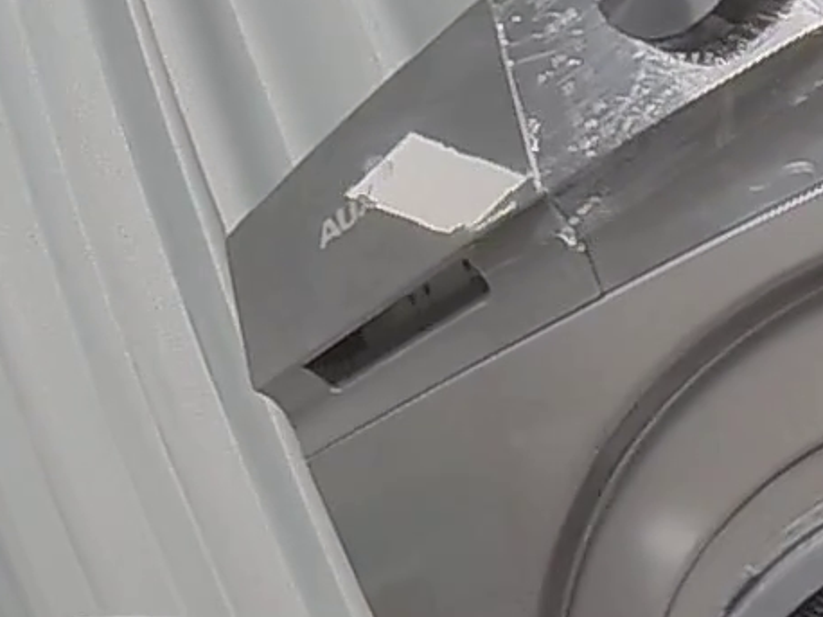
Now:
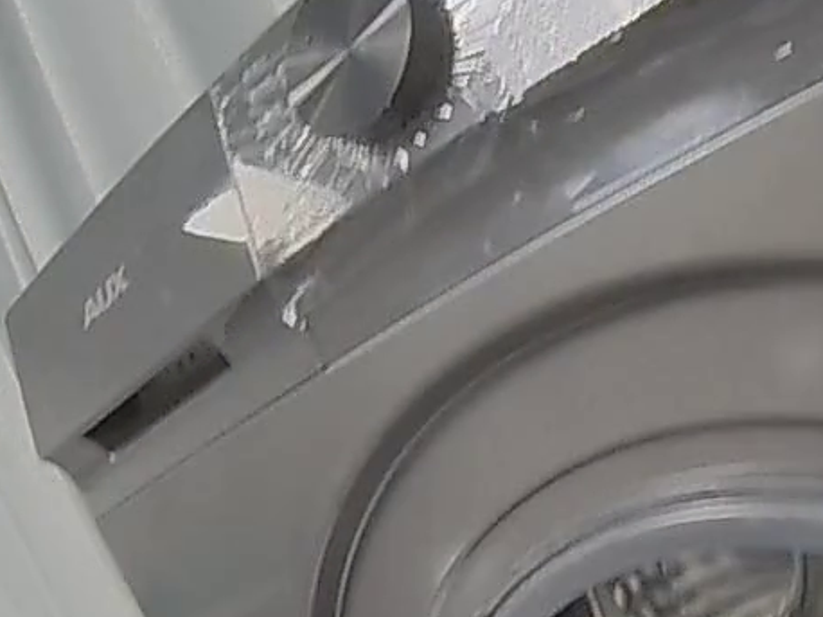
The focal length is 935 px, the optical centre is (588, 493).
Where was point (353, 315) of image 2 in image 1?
[641, 239]
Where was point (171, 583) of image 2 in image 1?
[385, 525]
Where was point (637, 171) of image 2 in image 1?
out of view
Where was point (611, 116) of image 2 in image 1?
out of view
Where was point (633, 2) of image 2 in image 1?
out of view
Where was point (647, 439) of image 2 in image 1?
out of view
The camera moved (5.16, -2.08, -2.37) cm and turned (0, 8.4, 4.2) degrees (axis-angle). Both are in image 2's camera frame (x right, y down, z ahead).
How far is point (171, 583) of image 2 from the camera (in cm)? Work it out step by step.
In image 1: (385, 525)
Lens distortion: too large to triangulate
Depth by eye: about 45.2 cm
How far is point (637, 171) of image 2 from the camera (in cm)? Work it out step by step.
In image 1: out of view, so can't triangulate
Depth by eye: about 26.9 cm
